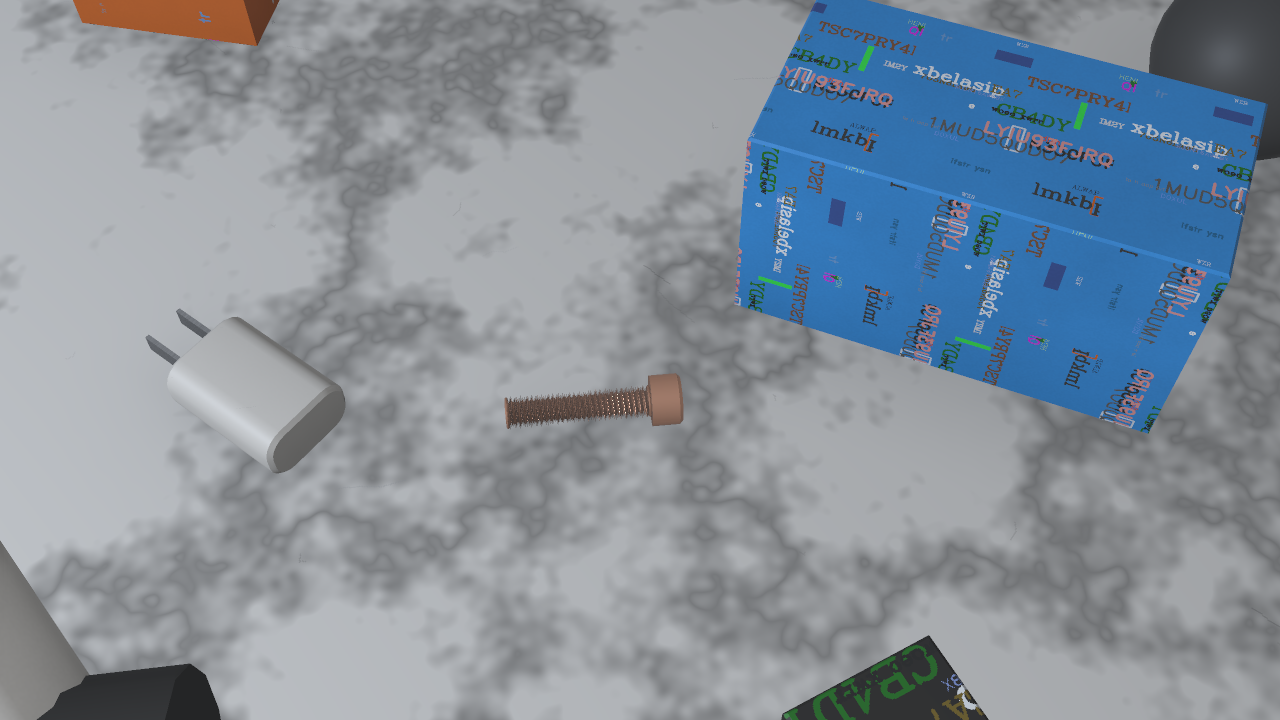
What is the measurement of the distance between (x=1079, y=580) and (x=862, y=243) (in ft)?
0.375

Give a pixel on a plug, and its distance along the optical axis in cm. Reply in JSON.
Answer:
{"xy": [253, 391], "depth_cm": 42.8}

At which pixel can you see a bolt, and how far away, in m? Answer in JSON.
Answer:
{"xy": [648, 401], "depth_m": 0.436}

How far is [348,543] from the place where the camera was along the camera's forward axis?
1.381ft

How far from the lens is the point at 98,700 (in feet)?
0.865

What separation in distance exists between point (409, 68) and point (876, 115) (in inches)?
7.82

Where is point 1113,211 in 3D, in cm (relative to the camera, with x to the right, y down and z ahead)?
(12.7, -4.0, 39.0)

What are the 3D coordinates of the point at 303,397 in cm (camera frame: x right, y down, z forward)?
(-9.9, 1.1, 42.7)

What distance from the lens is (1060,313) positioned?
413 mm

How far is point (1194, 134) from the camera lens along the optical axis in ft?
1.332

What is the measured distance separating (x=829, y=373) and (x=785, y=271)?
0.036 m

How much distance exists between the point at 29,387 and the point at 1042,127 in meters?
0.316

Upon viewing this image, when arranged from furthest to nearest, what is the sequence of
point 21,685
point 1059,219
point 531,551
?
1. point 531,551
2. point 1059,219
3. point 21,685

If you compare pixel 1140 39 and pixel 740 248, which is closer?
pixel 740 248

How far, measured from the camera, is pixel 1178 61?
472 millimetres

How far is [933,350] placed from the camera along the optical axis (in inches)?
17.65

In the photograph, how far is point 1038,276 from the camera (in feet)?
1.327

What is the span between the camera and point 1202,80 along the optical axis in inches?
18.34
